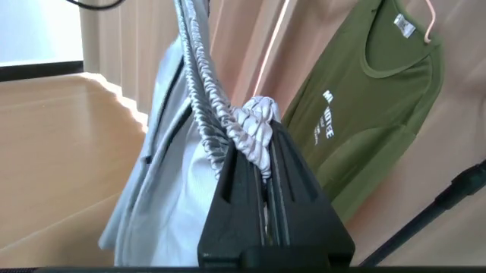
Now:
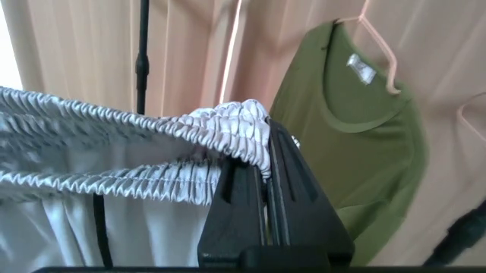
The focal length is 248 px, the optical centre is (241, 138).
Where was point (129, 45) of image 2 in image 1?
out of view
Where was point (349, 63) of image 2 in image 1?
[395, 21]
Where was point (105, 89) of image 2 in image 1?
[161, 38]
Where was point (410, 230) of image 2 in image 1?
[421, 200]
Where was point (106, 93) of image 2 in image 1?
[162, 42]
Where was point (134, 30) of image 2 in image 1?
out of view
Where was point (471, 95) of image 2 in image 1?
out of view
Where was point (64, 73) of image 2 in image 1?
[126, 20]
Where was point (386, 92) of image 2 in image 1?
[420, 42]
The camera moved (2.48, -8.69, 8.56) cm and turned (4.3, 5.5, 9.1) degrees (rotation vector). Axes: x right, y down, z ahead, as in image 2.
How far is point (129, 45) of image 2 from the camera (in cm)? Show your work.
Match in image 1: out of view, so can't triangulate
Depth ≈ 73.7 cm
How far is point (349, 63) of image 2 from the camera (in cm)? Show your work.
Match in image 1: (395, 21)
Lens distortion: small
Corrected for the turn = (395, 21) rotated by (-4.3, -5.5, -9.1) degrees = (342, 29)
Parallax in y = 29 - 63 = -34 px
Pixels from centre = 29 - 138 = -109 px
Depth = (focal length × move down - pixels from centre × move ahead) / parallax = (248 × (-8.69) - (-109) × 8.56) / (-34) = (-2155.12 - (-933.04)) / (-34) = -1222.08 / (-34) = 35.9 cm
